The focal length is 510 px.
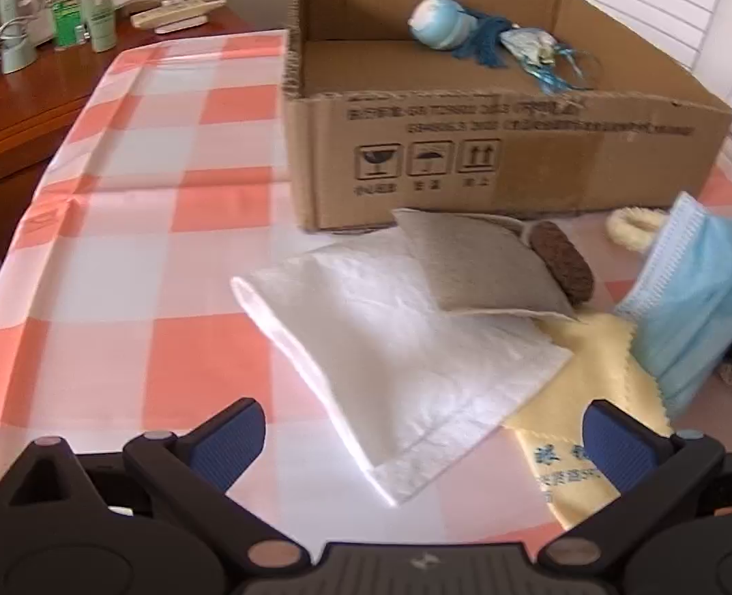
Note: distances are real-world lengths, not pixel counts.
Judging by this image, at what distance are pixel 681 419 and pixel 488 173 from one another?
143mm

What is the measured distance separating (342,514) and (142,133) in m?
0.273

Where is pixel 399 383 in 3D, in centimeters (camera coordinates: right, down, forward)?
(1.2, 3.2, 18.5)

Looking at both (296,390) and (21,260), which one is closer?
(296,390)

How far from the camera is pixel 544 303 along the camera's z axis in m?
0.189

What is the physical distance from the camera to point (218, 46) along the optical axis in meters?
0.407

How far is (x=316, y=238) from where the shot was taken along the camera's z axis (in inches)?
9.63

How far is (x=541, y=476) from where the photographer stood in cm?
16.3

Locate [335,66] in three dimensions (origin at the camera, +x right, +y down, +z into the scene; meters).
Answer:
(-0.025, -0.169, 0.348)

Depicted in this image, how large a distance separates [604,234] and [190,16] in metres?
0.611

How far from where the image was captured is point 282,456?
0.570 feet

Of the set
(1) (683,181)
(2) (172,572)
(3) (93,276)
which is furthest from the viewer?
(1) (683,181)

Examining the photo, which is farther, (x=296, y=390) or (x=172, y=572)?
(x=296, y=390)

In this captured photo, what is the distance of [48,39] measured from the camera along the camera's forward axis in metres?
0.571

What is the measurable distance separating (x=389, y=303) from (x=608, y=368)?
0.300ft

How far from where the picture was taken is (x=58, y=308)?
0.209m

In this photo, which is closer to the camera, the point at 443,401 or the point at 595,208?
the point at 443,401

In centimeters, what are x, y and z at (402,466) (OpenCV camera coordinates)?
(1.2, 5.8, 16.8)

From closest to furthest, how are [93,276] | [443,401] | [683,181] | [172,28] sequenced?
1. [443,401]
2. [93,276]
3. [683,181]
4. [172,28]

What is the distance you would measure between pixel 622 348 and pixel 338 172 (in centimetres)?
14.0

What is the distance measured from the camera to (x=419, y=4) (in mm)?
378

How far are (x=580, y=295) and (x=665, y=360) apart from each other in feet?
0.154

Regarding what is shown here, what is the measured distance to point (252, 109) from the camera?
33.2 cm
